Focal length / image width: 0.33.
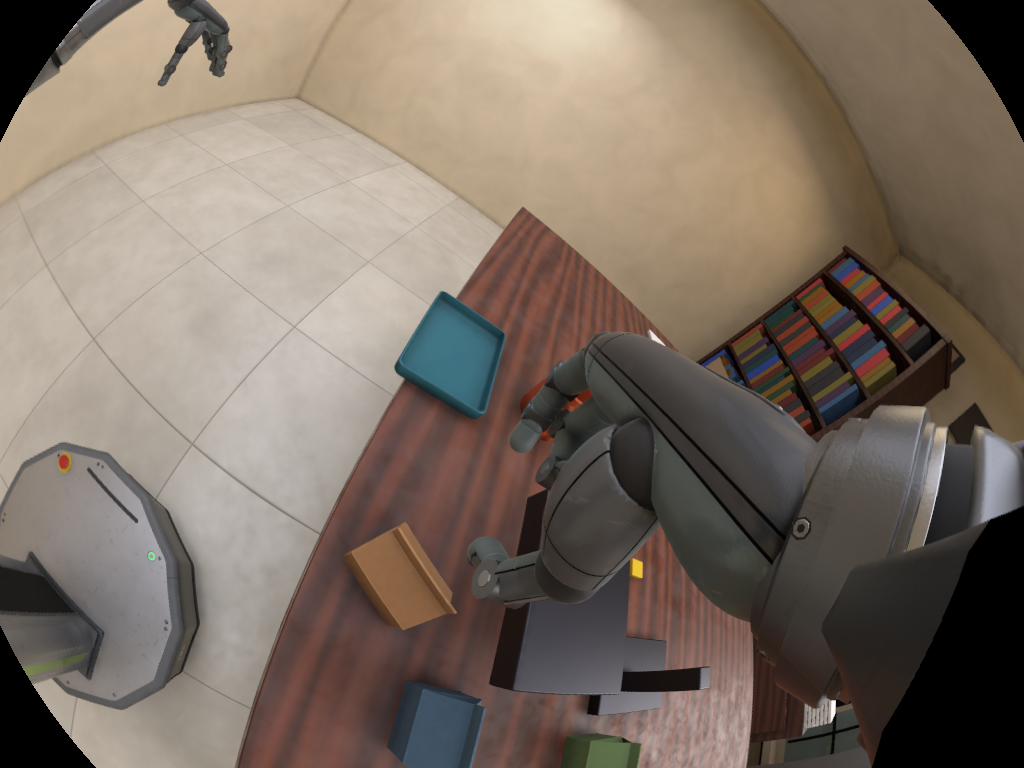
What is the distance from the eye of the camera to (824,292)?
1.838 metres

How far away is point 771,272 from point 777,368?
43.69 inches

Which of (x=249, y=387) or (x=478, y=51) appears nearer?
(x=249, y=387)

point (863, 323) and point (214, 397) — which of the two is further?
point (863, 323)

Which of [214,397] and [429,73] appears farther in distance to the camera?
[429,73]

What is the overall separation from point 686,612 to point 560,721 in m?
0.371

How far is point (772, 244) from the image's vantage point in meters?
2.261

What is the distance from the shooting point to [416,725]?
0.167 meters

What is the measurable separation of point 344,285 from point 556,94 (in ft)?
6.977

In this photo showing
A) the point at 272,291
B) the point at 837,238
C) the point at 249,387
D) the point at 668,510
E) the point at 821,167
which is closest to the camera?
the point at 668,510

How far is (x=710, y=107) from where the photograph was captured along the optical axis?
5.516 feet

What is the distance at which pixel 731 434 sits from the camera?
6.1 cm

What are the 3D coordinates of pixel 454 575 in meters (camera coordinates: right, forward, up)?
(-0.060, 0.313, -0.199)

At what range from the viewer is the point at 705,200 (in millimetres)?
2215

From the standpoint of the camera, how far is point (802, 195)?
73.51 inches

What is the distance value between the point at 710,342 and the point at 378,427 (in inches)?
139.46

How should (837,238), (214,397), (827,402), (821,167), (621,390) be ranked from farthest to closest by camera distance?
(837,238) → (821,167) → (827,402) → (214,397) → (621,390)

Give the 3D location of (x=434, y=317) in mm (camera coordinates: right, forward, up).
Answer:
(-117, 499, 100)

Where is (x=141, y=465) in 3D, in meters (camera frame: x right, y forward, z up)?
(-1.055, 0.534, -0.232)

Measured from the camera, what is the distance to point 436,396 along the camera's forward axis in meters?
0.420

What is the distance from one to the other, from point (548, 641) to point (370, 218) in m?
2.119

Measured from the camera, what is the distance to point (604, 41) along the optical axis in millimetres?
1529

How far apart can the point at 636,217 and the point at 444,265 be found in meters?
1.676
